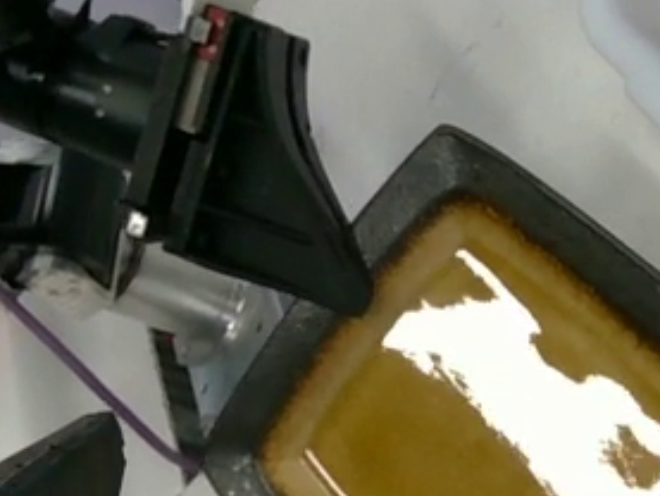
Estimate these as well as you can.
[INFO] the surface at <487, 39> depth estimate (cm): 53.6
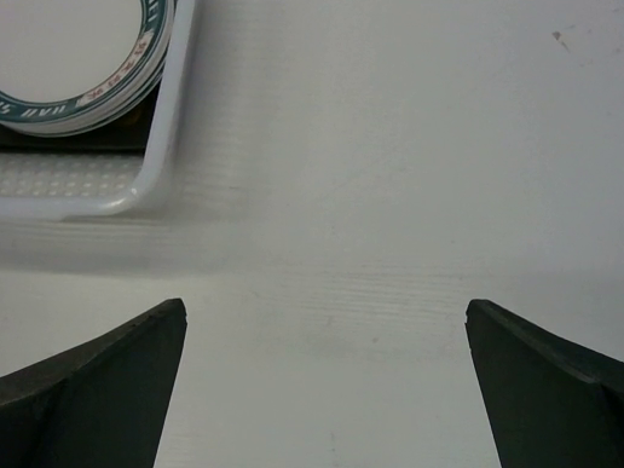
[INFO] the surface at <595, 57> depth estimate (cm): 42.9
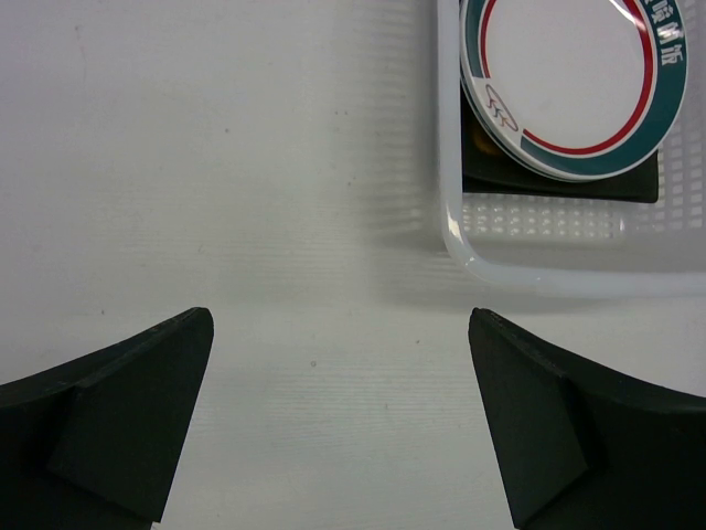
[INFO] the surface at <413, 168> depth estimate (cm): 35.4
